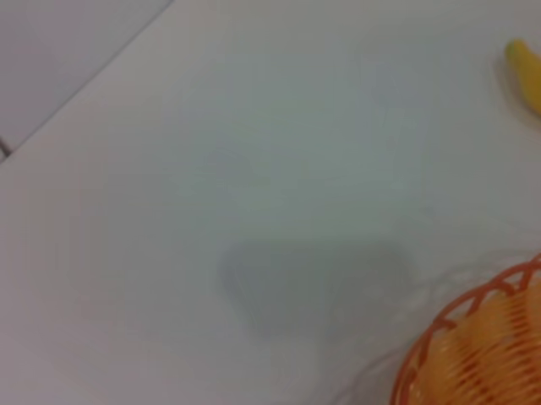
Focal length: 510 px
The surface at (497, 156) — depth? No need to be exact. Answer in a sentence. Answer: Along the camera's viewing axis, the surface at (497, 156) is 0.34 meters out.
In this picture, how far from the camera is the surface at (161, 359)? No need to be exact. Answer in a sentence. Answer: The camera sees the surface at (161, 359) at a depth of 0.28 meters.
whats closer to the camera the surface at (138, 115) or the surface at (509, 225)
Answer in a sentence. Answer: Of the surface at (509, 225) and the surface at (138, 115), the one nearer the lens is the surface at (509, 225).
What is the true 3D distance from the surface at (497, 156) to the surface at (161, 359)? No need to be exact. Answer in a sentence. Answer: A string stretched from the surface at (497, 156) to the surface at (161, 359) would measure 0.25 meters.
closer one? the surface at (480, 168) / the surface at (407, 326)
Answer in a sentence. Answer: The nearer to the camera, of the surface at (480, 168) and the surface at (407, 326), is the surface at (407, 326).
I'd like the distance from the camera to the surface at (483, 266). No need to be exact. Answer in a sentence. Answer: Looking through the camera, the surface at (483, 266) is about 0.30 meters away.
